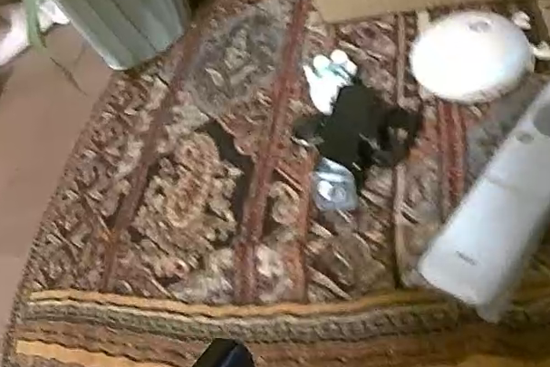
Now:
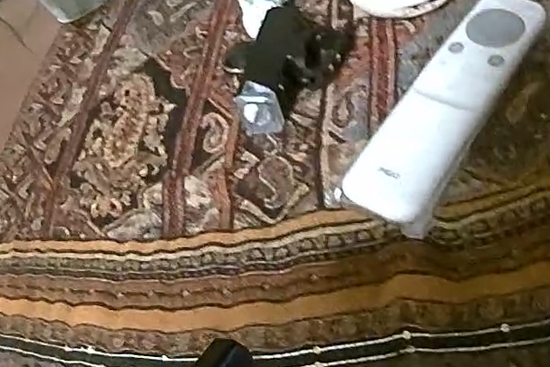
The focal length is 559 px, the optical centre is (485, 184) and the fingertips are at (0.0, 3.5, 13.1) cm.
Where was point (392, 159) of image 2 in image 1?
[468, 245]
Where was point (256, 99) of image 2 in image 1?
[332, 177]
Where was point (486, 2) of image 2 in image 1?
out of view
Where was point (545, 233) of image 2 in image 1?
out of view
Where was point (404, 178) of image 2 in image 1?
[480, 264]
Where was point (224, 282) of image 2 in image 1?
[300, 351]
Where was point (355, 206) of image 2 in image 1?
[433, 288]
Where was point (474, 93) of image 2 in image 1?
[543, 183]
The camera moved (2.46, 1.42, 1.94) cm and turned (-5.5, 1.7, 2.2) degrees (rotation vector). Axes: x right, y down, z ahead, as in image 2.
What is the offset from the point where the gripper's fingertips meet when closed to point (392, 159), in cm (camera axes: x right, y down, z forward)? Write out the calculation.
Match in image 1: (468, 245)
Lens distortion: small
With the camera's turn undone = (468, 245) rotated by (5.5, -1.7, -2.2) degrees = (453, 192)
Disparity in x = 453 - 392 = 61 px
Pixels from centre = 453 - 485 = -32 px
Depth = (focal length × move right - pixels from centre × move ahead) / disparity = (559 × 2.46 - (-32) × 1.94) / 61 = (1375.14 - (-62.08)) / 61 = 1437.22 / 61 = 23.6 cm
Right of the camera = (x - centre x) × depth / focal length = (392 - 485) × 23.6 / 559 = -3.9 cm
Down from the camera = (y - centre y) × depth / focal length = (159 - 184) × 23.6 / 559 = -1.1 cm
From the fingertips = (right, down, depth) - fingertips = (-3.9, -1.1, 23.6) - (0.0, 3.5, 13.1) = (-3.9, -4.6, 10.5) cm
Between the fingers? no
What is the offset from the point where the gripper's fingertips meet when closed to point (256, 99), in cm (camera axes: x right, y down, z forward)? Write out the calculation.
Match in image 1: (332, 177)
Lens distortion: too large to triangulate
Depth by eye ≈ 24.8 cm
Right of the camera ≈ -10.9 cm
Down from the camera ≈ -4.0 cm
From the fingertips = (right, down, depth) - fingertips = (-10.9, -4.0, 24.8) - (0.0, 3.5, 13.1) = (-10.9, -7.5, 11.7) cm
Between the fingers? no
